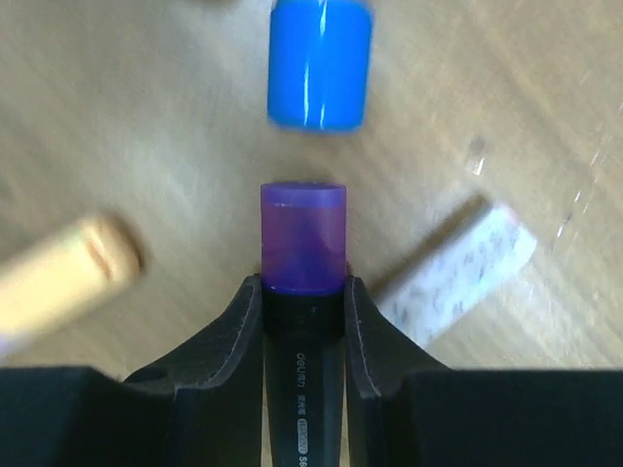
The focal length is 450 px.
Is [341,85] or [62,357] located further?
[62,357]

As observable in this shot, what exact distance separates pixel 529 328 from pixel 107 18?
6.66 inches

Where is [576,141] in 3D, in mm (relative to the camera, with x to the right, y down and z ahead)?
(85, -29, 140)

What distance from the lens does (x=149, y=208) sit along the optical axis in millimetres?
146

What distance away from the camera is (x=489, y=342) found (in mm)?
157

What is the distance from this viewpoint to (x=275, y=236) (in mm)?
126

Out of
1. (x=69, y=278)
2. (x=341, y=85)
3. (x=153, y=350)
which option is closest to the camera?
(x=341, y=85)

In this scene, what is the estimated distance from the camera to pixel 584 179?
0.143 meters

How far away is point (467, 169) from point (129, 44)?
110mm

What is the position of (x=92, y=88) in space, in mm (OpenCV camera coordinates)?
(-66, -44, 137)

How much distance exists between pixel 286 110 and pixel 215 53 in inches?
1.48

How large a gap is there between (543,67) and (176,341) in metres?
0.149

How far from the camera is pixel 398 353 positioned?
8.4 centimetres

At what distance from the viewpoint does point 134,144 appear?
141mm

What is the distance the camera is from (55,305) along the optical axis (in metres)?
0.137

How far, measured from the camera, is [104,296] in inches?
6.06

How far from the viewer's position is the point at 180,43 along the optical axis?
134 mm

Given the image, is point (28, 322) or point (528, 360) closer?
point (28, 322)

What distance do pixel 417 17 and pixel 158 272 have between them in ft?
0.375

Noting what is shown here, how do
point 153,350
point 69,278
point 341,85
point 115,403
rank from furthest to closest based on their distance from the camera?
point 153,350 > point 69,278 > point 341,85 > point 115,403

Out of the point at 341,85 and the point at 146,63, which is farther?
the point at 146,63

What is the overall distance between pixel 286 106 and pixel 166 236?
2.49 inches

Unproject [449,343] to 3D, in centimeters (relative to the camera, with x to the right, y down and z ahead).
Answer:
(4.9, 3.9, 15.8)
